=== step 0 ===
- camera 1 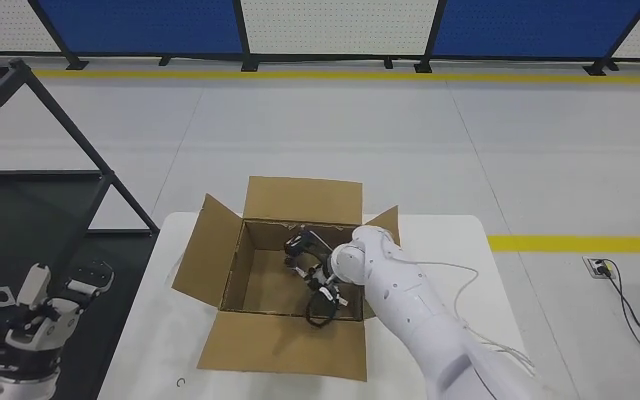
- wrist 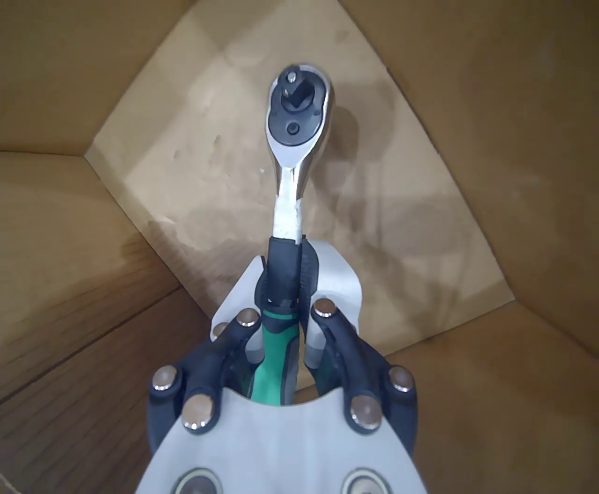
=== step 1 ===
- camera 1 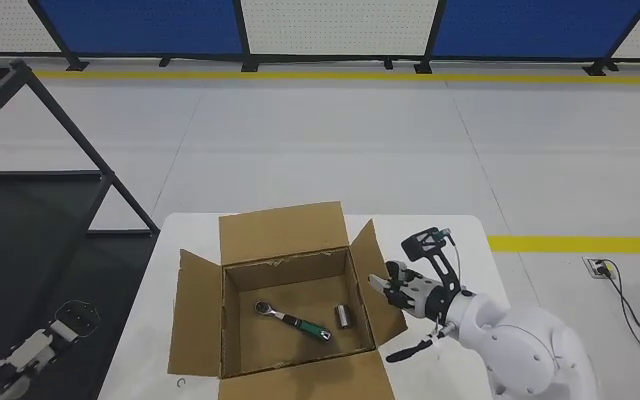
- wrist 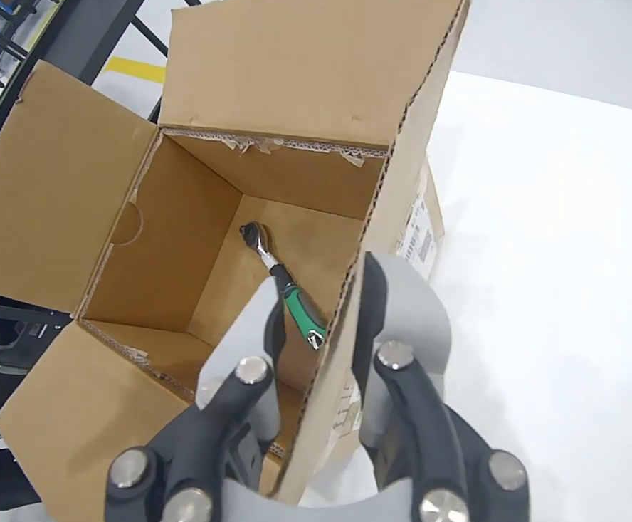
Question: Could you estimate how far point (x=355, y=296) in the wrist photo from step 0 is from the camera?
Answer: 95 millimeters, roughly.

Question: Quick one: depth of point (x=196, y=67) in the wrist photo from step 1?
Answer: It's roughly 350 millimeters from the lens.

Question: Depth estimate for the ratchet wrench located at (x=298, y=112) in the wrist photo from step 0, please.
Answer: I'd estimate 91 millimeters.

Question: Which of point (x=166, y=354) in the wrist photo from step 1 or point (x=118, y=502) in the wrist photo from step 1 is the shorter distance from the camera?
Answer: Point (x=118, y=502) in the wrist photo from step 1, by the look of it.

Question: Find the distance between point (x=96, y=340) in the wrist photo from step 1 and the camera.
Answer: Estimated at 309 millimeters.

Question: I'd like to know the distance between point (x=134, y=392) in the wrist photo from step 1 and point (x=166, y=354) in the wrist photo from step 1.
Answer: Approximately 78 millimeters.

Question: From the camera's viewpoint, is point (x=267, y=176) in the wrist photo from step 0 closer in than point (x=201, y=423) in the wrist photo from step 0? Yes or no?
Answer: no

